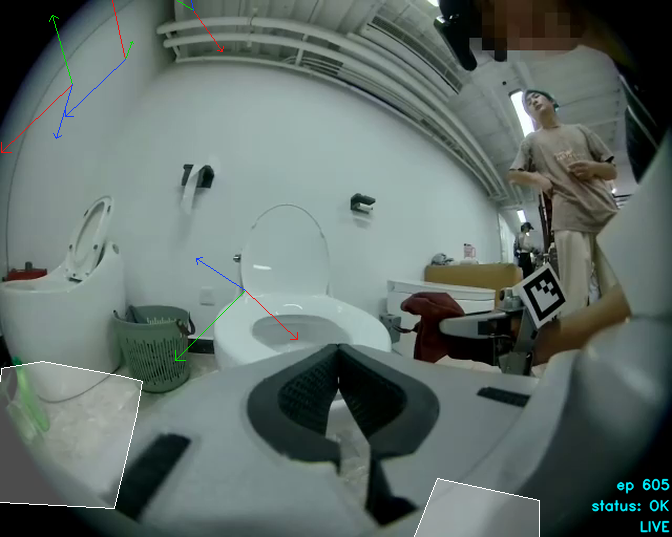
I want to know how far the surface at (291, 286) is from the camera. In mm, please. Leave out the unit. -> 600
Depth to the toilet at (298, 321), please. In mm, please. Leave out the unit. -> 489
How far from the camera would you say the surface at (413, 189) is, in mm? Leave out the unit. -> 1473
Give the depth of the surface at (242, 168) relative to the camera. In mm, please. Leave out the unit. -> 839
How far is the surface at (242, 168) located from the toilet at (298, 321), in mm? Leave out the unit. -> 1020
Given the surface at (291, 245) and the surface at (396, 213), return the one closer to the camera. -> surface at (291, 245)
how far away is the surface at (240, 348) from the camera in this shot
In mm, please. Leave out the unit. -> 167
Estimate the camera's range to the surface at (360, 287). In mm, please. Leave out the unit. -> 1189
